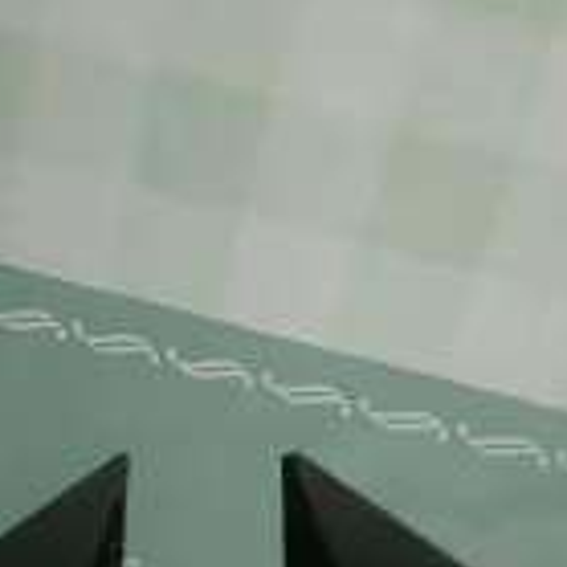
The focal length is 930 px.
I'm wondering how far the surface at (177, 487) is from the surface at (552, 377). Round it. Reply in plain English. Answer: Around 0.14 m, point to point.
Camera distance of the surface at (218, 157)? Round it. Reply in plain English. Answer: About 0.31 m.
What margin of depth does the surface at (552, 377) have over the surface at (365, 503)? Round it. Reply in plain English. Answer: Close to 0.16 m.
